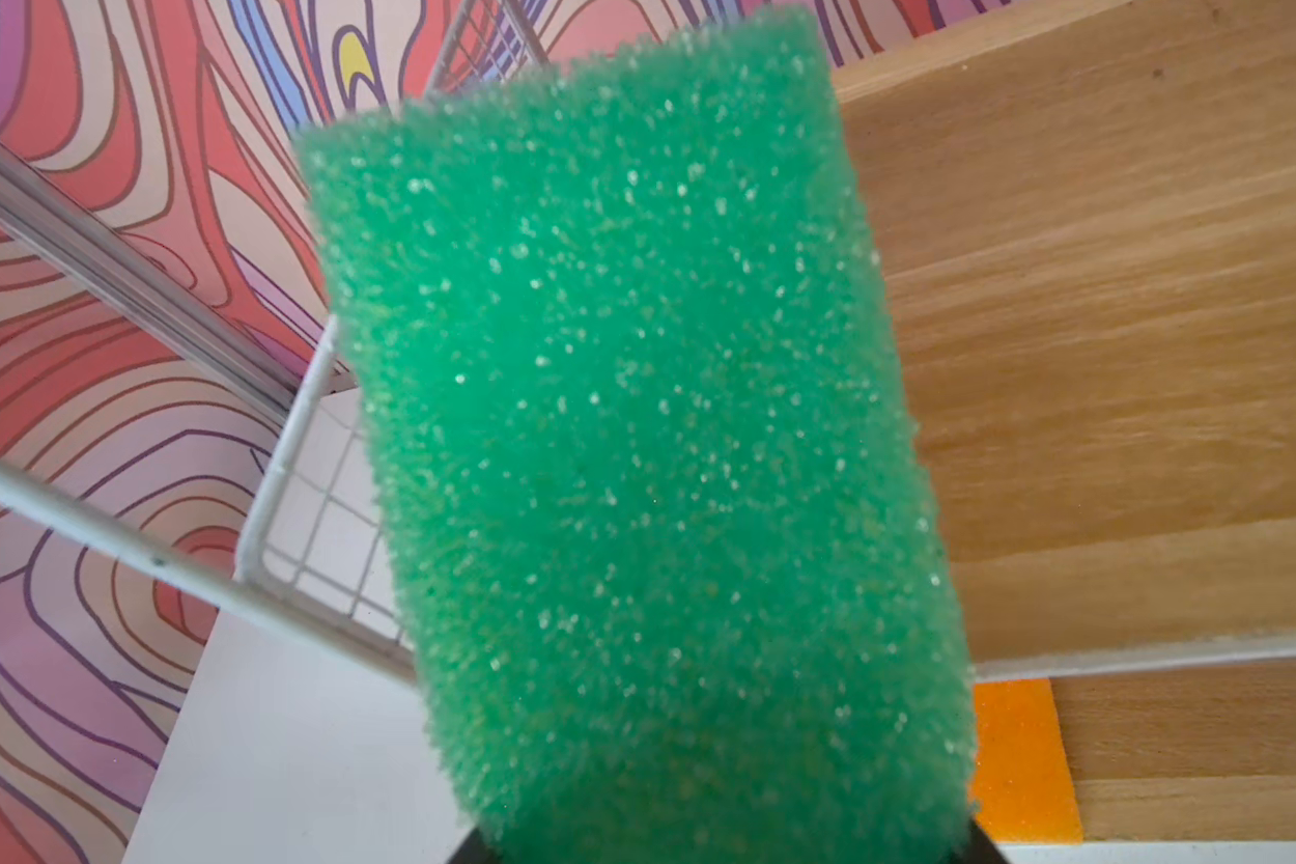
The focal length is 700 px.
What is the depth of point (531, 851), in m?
0.078
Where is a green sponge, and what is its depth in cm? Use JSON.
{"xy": [679, 605], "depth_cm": 8.0}
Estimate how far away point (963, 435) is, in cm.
15.0
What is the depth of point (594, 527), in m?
0.081
